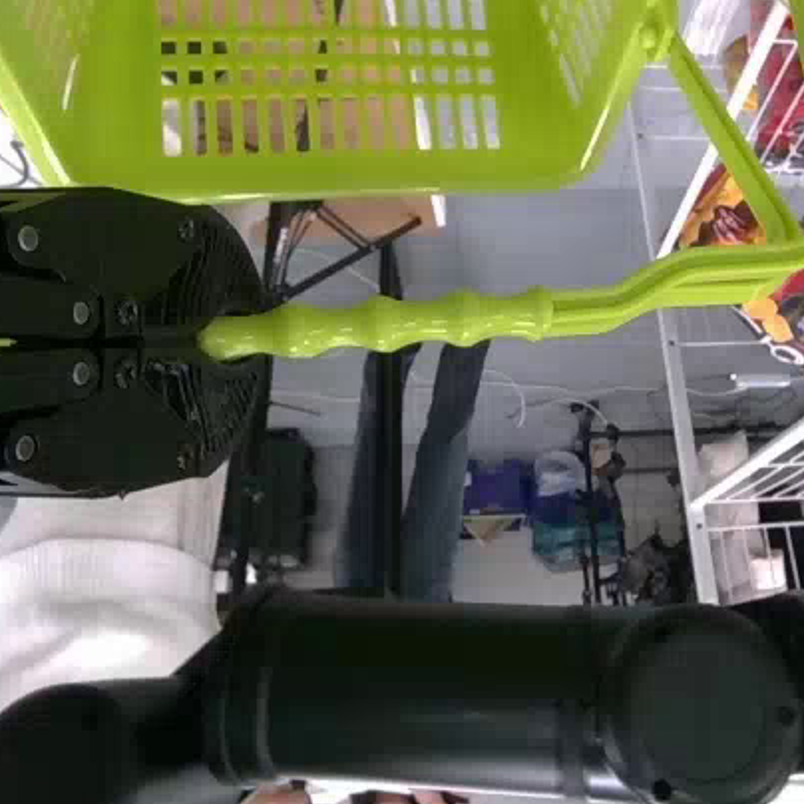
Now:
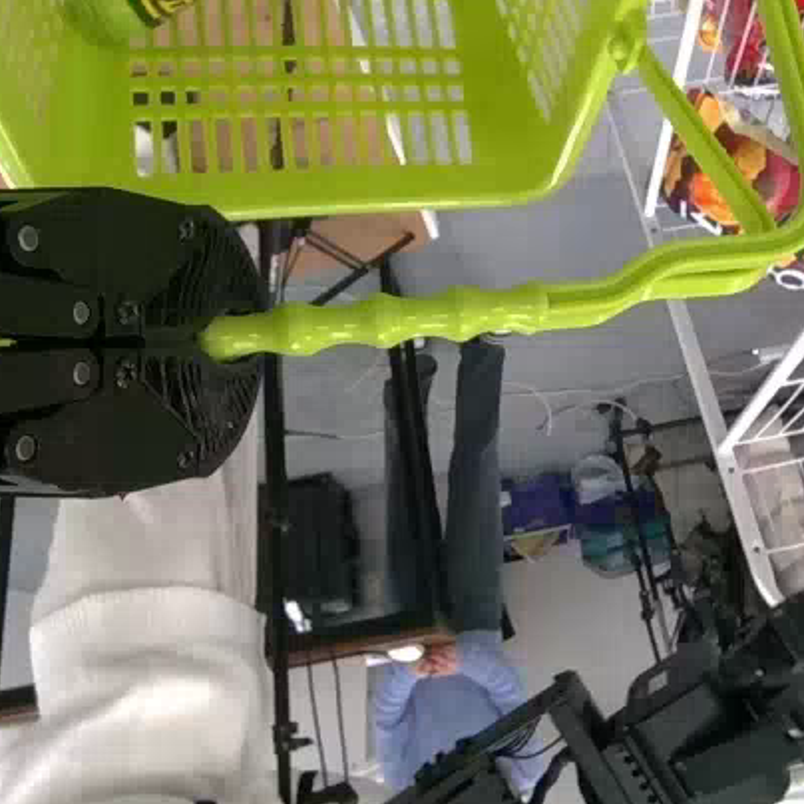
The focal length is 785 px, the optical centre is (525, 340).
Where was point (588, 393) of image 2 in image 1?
[563, 391]
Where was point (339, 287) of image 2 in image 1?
[341, 264]
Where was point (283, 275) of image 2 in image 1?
[289, 249]
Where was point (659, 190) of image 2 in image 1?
[676, 242]
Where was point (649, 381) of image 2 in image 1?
[626, 389]
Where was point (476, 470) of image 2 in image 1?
[446, 454]
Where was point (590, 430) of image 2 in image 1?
[559, 426]
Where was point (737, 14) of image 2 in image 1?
[781, 97]
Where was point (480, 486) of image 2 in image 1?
[448, 470]
